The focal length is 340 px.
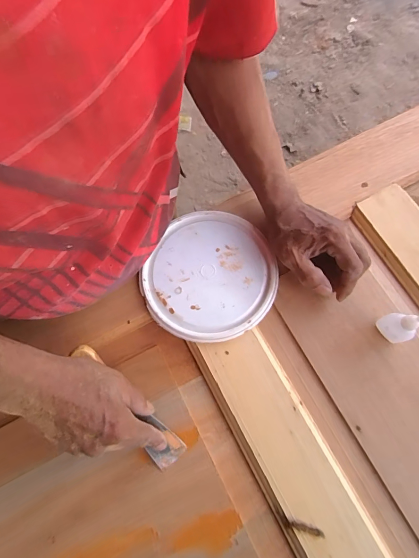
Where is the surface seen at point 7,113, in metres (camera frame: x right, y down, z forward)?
(-0.104, -0.086, 0.175)

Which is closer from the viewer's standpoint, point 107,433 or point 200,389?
point 107,433

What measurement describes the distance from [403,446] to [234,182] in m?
1.168

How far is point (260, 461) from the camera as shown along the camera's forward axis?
1.255ft

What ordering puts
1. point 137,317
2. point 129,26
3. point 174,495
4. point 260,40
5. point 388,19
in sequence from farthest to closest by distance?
point 388,19
point 137,317
point 174,495
point 260,40
point 129,26

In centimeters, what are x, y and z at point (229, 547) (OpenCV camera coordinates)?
(2.1, 28.5, 36.1)

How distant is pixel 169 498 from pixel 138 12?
1.433 ft

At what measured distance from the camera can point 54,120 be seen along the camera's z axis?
196mm

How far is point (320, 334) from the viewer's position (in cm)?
42.7

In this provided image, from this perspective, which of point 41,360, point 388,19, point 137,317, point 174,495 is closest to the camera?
point 41,360

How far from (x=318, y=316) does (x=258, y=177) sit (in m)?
0.192

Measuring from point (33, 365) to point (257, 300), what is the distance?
259 millimetres

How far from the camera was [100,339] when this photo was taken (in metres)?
0.435

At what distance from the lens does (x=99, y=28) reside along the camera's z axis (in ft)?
0.579

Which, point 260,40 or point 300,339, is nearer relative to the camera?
point 260,40

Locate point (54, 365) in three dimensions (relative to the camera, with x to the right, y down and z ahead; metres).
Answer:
(-0.137, 0.076, 0.300)

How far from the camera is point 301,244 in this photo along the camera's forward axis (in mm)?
406

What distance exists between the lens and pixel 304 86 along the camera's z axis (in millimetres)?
1562

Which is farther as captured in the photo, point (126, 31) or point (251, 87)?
point (251, 87)

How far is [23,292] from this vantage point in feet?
1.171

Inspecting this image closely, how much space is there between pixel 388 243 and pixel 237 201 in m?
0.216

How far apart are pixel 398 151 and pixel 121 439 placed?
0.519 m

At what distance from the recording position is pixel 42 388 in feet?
0.952
